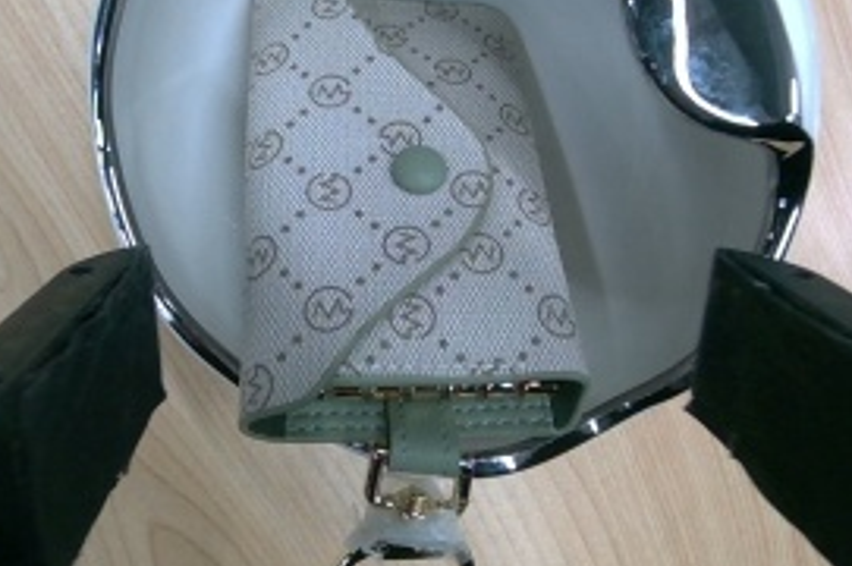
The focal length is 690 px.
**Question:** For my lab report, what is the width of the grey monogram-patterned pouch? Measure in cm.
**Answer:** 5.8

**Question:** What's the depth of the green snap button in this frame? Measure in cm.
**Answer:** 13.0

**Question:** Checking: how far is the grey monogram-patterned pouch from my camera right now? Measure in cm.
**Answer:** 11.8

